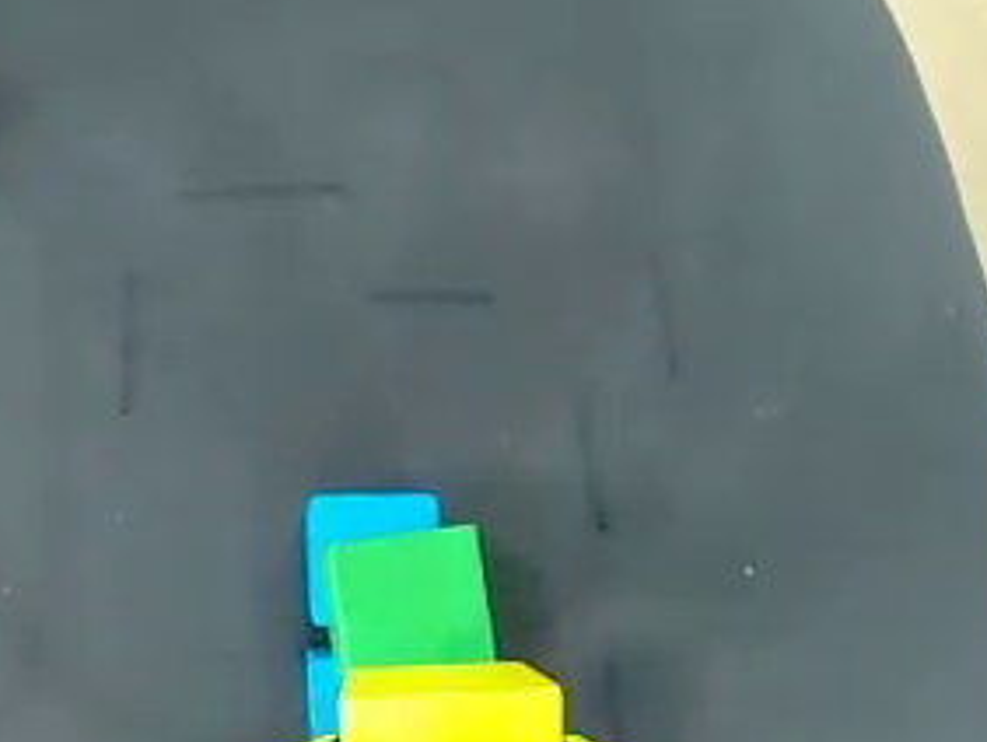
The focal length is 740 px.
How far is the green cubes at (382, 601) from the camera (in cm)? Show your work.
True size ≈ 3.0 cm
Opposite edges: (327, 607), (484, 591)
Apparent size = √((484 − 327)² + (607 − 591)²) = 158 px
Distance = focal length × true size ÷ apparent size = 740 × 3.0 ÷ 158 = 14.1 cm
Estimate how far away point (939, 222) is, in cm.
27.1
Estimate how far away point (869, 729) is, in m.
0.225
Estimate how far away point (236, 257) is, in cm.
19.9
